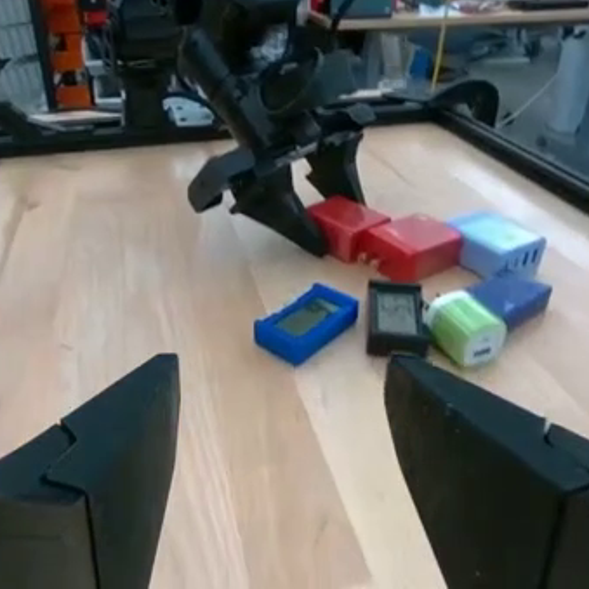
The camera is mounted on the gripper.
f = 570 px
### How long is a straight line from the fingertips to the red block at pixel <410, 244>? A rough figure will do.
308 mm.

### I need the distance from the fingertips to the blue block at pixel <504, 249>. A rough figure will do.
325 mm.

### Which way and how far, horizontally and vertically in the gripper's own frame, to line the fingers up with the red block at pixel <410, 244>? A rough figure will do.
116 mm to the right and 59 mm down.

